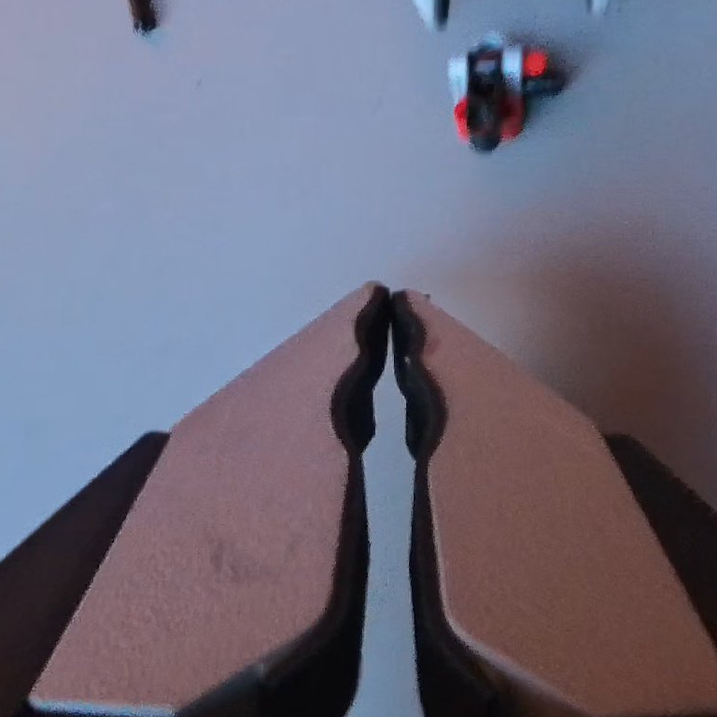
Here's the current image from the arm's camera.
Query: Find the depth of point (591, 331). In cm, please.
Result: Roughly 16.1 cm
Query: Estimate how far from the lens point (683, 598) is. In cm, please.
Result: Roughly 7.2 cm
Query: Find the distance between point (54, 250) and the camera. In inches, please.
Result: Roughly 8.0 in
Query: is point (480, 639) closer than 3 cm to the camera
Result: No
